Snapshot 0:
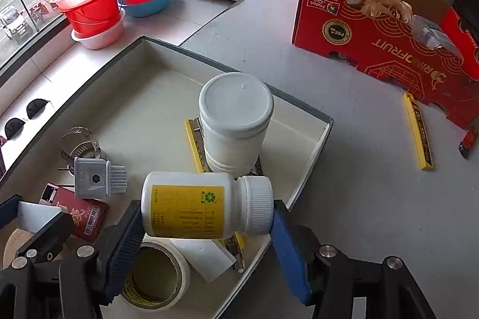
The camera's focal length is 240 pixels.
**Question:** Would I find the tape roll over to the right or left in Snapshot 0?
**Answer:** left

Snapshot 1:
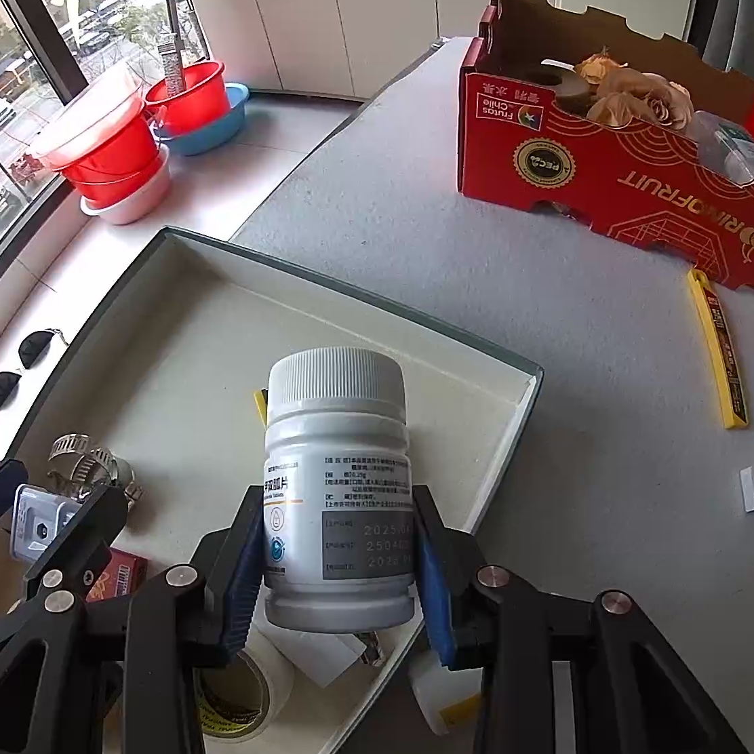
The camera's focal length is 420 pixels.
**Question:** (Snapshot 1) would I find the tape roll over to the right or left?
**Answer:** left

